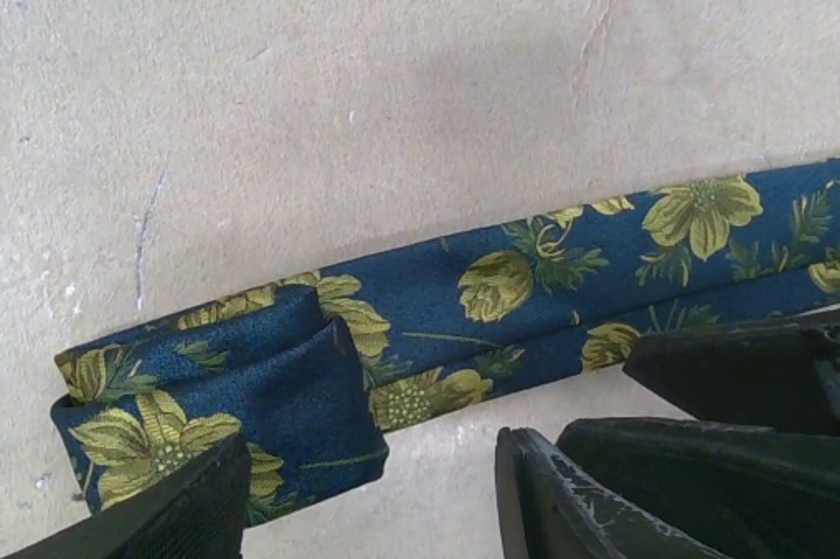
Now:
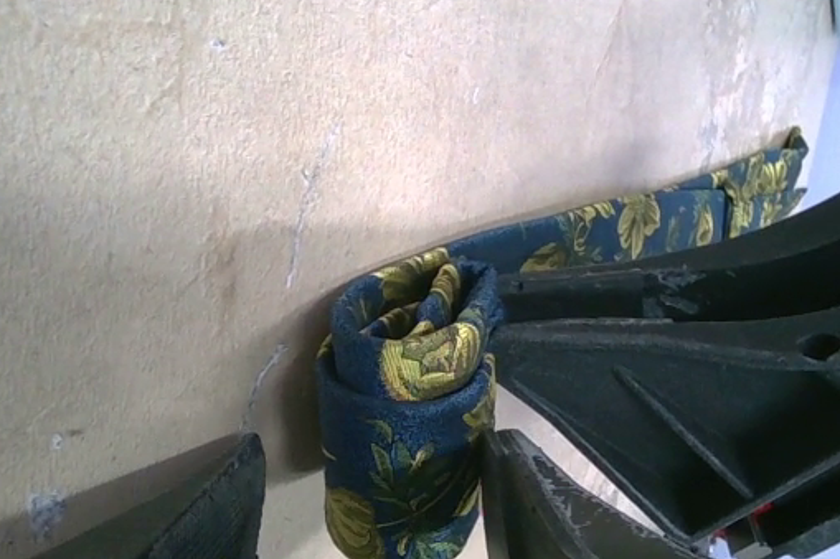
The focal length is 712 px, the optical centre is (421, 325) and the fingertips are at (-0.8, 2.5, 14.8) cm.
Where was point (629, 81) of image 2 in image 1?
[671, 46]
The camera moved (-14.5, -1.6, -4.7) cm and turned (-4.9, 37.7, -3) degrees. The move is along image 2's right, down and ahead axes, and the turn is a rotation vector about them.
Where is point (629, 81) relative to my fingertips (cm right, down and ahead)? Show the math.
Match in image 1: (671, 46)
Lens distortion: small
Without the rotation = (671, 46) rotated by (4.9, -37.7, 3) degrees = (202, -23)
Shift in x = 202 - 629 = -427 px
Pixels from centre = 202 - 421 = -219 px
Depth = (focal length · move right - pixels from centre · move ahead) / shift = (712 · (-14.5) - (-219) · (-4.7)) / (-427) = (-10324 - 1029.3) / (-427) = -11353.3 / (-427) = 26.6 cm
Right of the camera = (x - centre x) · depth / focal length = (629 - 421) · 26.6 / 712 = 7.8 cm
Down from the camera = (y - centre y) · depth / focal length = (81 - 325) · 26.6 / 712 = -9.1 cm
Offset = (right, down, depth) - fingertips = (7.8, -9.1, 26.6) - (-0.8, 2.5, 14.8) = (8.6, -11.6, 11.8) cm
Is that point where the fingertips would close? no
